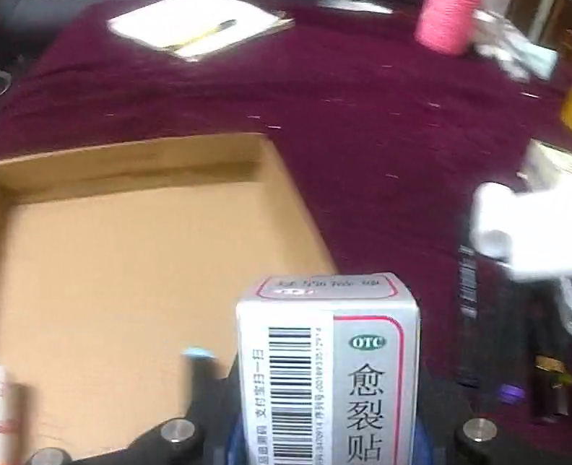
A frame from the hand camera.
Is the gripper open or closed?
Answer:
Closed around a small box
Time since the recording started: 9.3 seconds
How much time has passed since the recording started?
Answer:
9.3 seconds
The point at column 50, row 62 or the point at column 500, row 401: which one is farther away from the camera?
Answer:
The point at column 50, row 62.
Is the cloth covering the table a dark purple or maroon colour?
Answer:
Yes, the table is covered with a dark purple-maroon cloth.
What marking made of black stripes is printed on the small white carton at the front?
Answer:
A barcode is printed on the side of the carton.
Find the distance between the spot at column 525, row 234 and the camera.
Answer:
About 11.0 inches.
Which one is less deep in the scene, the grey-white medicine box at column 326, row 384 or the notepad at column 201, row 20?
Answer:
The grey-white medicine box.
